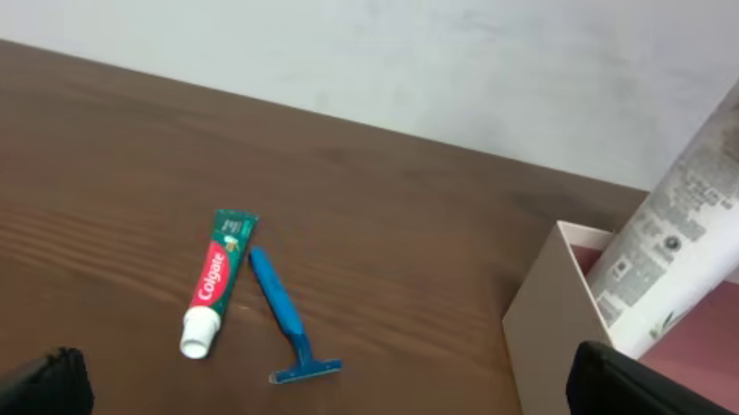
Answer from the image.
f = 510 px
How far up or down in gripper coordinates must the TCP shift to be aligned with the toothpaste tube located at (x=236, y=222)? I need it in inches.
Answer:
You'd move 4.7 in down.
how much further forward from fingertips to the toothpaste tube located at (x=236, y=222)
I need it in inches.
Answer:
About 10.6 in along the axis.
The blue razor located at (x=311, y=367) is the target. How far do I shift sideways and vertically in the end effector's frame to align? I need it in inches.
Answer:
The gripper should go 0.1 in left and 5.8 in down.
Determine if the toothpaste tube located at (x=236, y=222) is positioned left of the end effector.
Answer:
yes
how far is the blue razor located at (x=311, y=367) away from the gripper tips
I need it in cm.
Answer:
It's 20.9 cm.
